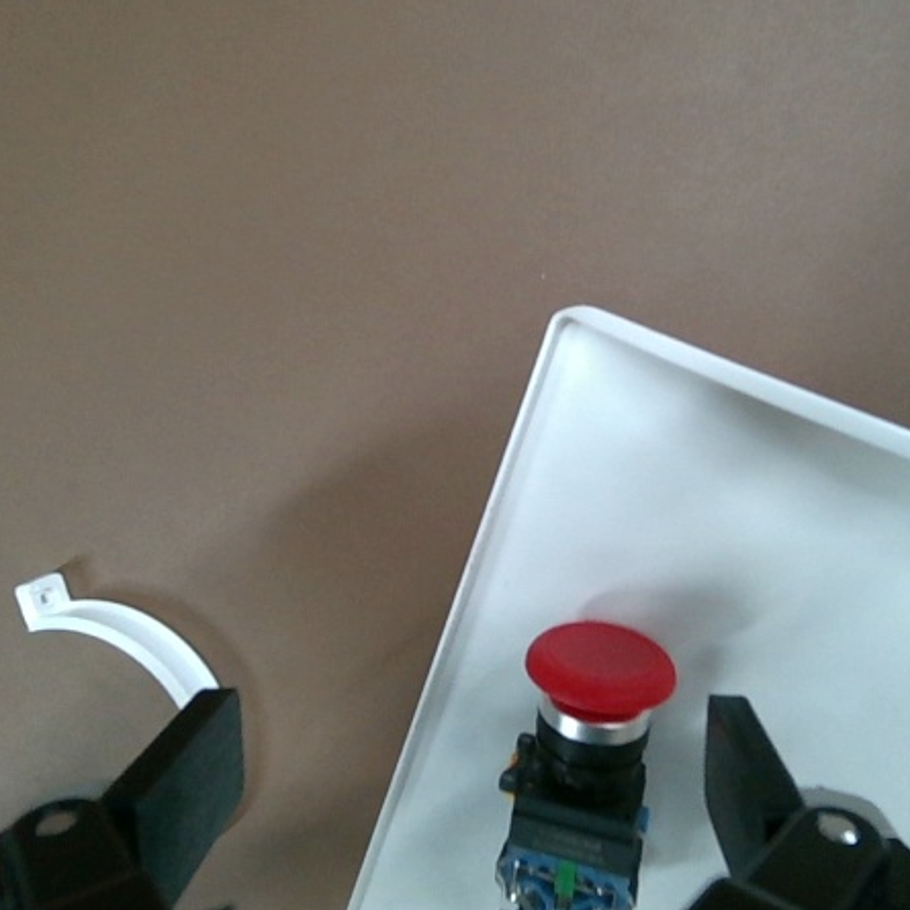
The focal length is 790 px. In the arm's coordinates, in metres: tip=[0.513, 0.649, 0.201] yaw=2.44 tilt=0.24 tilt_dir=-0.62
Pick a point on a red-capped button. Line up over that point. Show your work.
Red-capped button: at (598, 669)
Spot straight below the gripper: (531, 630)
Gap right in the picture ≈ 0.019 m
Gap up in the picture ≈ -0.004 m
Picture right, in the arm's axes = (cos(yaw), sin(yaw)) = (cos(2.44), sin(2.44)) = (-0.764, 0.645)
Picture up, in the arm's axes = (-sin(yaw), cos(yaw)) = (-0.645, -0.764)
Move = gap right × picture right + gap up × picture up = 0.019 × (-0.764, 0.645) + (-0.004) × (-0.645, -0.764) = (-0.012, 0.015) m
Goal = tip + move = (0.513, 0.649) + (-0.012, 0.015) = (0.501, 0.664) m
Distance to move = √((-0.012)² + 0.015²) = 0.019 m
Lined up to begin with (within 0.02 m)? 0.019 < 0.02, so yes
